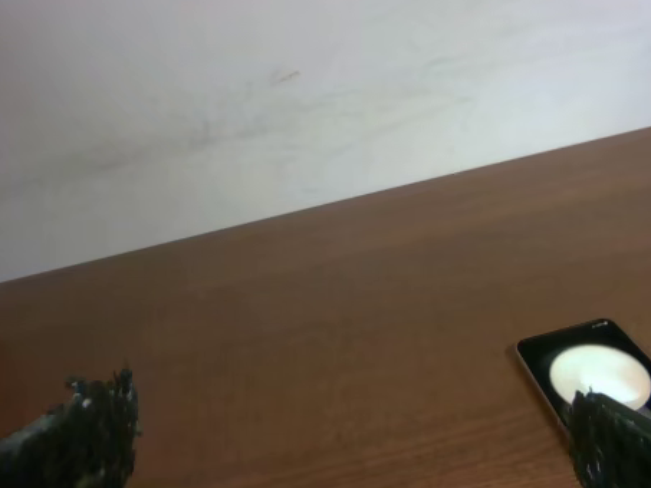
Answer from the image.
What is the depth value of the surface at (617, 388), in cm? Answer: Looks like 26.5 cm.
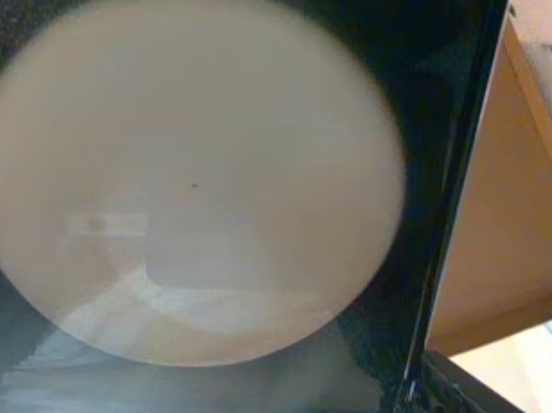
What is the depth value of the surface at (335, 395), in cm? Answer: Looks like 9.5 cm.
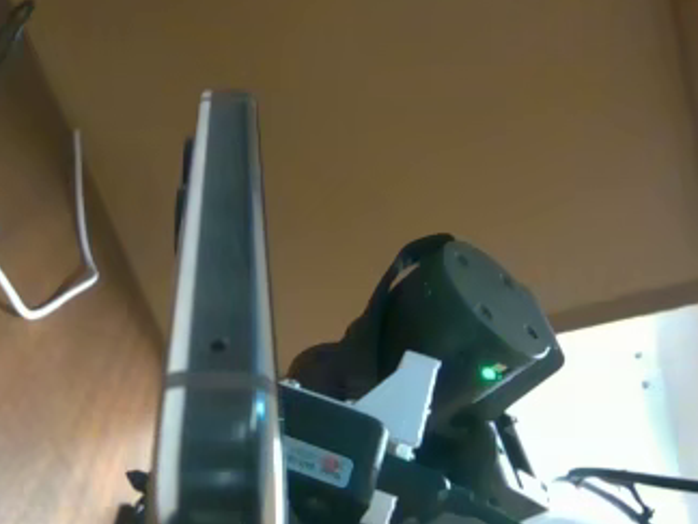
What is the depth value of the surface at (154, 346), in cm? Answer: Looks like 99.5 cm.
